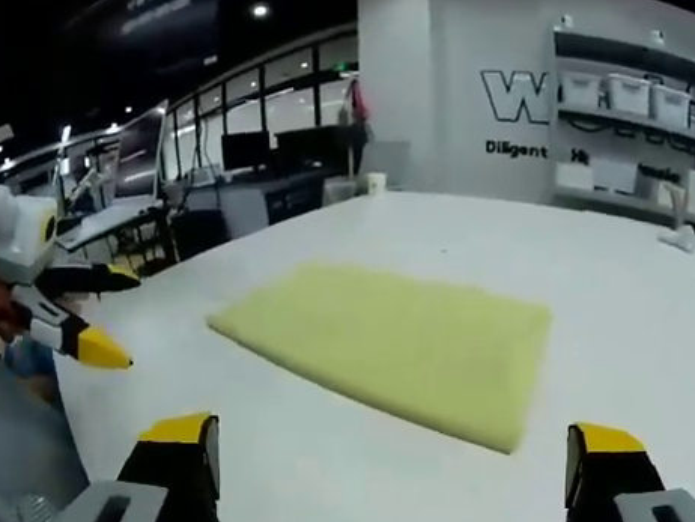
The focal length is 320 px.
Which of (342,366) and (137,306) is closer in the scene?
(342,366)

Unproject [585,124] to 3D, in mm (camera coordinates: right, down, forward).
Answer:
(1824, -1127, 1812)

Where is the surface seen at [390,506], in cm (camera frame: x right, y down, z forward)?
(2.2, 14.8, 15.0)

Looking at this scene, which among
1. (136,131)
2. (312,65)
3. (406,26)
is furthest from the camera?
(312,65)

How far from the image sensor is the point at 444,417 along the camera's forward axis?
0.698ft

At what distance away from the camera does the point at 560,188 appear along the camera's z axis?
5.465ft

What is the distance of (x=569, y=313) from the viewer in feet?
1.04

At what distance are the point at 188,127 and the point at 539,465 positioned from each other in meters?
6.52

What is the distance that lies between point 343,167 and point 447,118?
1015 mm

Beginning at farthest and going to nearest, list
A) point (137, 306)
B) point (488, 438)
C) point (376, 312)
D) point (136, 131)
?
point (136, 131), point (137, 306), point (376, 312), point (488, 438)

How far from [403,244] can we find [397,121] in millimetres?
2217

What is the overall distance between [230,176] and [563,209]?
244.5cm

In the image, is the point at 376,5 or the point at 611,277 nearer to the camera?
the point at 611,277

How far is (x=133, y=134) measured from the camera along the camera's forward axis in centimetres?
69.0

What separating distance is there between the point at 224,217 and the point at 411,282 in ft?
7.74

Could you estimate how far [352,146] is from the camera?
262.3 centimetres

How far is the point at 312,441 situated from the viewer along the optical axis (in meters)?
0.21

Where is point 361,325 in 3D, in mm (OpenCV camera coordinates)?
(15, 71, 346)

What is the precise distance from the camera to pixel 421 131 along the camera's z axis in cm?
241.5

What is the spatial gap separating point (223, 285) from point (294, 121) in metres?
3.94

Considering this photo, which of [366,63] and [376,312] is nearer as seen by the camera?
[376,312]

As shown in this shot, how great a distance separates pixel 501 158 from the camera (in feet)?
7.64

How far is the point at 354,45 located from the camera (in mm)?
3154
